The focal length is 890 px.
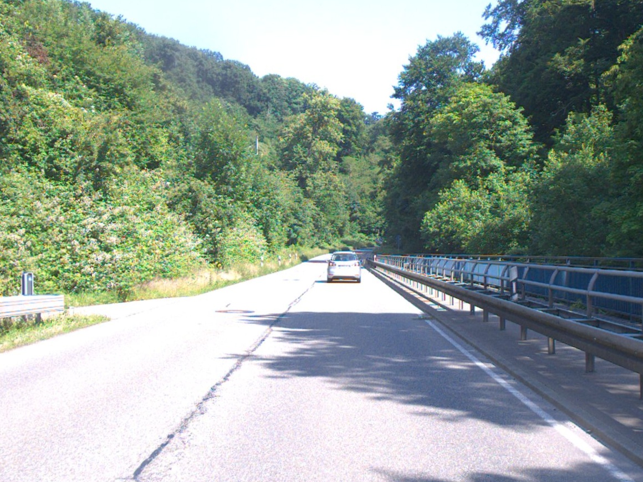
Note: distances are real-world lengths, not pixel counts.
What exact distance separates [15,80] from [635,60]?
23.7m

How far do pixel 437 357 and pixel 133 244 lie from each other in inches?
829

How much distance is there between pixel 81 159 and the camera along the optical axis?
107ft

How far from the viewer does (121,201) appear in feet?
110

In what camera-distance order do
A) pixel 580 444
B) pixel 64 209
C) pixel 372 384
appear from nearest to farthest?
pixel 580 444 < pixel 372 384 < pixel 64 209

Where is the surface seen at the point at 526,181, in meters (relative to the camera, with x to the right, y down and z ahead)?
(15.83, -4.39, 68.60)

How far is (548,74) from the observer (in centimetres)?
7763

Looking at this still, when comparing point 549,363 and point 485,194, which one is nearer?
point 549,363

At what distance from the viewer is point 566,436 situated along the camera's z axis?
256 inches

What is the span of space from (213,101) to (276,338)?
109 feet

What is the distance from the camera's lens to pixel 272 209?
7946cm

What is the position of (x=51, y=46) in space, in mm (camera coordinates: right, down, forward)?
(-12554, -8590, 41995)

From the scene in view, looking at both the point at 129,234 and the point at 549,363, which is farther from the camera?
the point at 129,234

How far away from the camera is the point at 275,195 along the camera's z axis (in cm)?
7986

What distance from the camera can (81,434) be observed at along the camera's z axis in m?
6.51

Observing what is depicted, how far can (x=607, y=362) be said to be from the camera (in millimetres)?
10220

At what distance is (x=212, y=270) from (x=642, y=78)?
19.1m

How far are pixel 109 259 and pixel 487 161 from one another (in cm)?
5116

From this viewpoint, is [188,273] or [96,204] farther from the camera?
[188,273]

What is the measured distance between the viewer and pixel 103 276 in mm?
28289

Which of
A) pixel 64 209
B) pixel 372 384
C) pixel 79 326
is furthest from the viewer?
pixel 64 209

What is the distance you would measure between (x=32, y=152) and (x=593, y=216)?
2815 centimetres

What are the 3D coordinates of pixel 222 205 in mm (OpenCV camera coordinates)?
(-5031, -1681, 45428)
